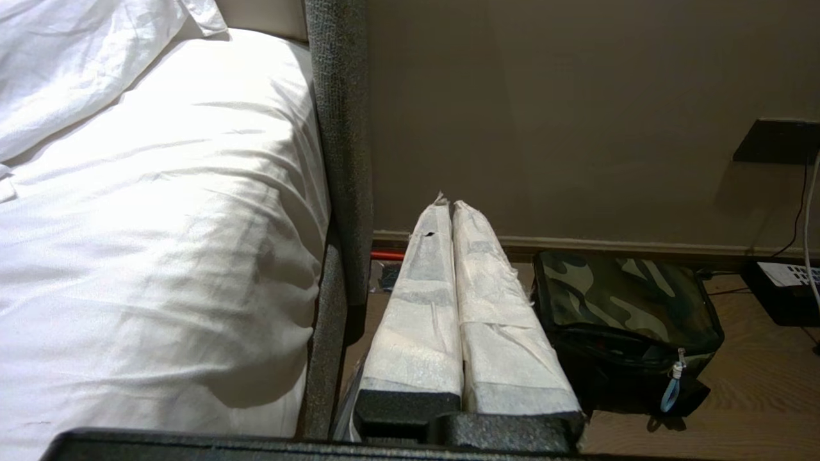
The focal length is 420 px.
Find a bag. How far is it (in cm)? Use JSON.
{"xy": [624, 309], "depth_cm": 73.5}
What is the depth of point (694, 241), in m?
1.00
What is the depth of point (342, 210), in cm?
62.2
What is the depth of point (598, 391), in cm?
74.1
